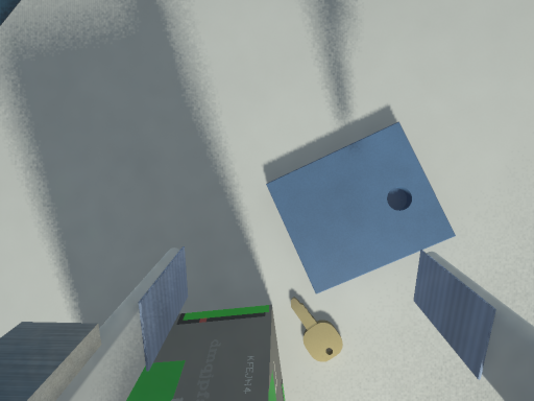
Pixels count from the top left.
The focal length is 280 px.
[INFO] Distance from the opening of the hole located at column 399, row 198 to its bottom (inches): 0.3
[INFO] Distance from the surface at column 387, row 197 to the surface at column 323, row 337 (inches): 3.4
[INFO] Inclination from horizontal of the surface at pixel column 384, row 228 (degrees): 0
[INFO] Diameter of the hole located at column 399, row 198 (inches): 0.5
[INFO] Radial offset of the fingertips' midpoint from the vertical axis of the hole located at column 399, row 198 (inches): 2.4
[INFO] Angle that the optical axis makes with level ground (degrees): 83
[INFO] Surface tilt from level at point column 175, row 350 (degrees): 64
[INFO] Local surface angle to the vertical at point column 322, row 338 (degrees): 90
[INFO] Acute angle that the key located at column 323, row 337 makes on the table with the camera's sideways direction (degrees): 54
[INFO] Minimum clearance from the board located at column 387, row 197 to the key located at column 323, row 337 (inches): 0.4
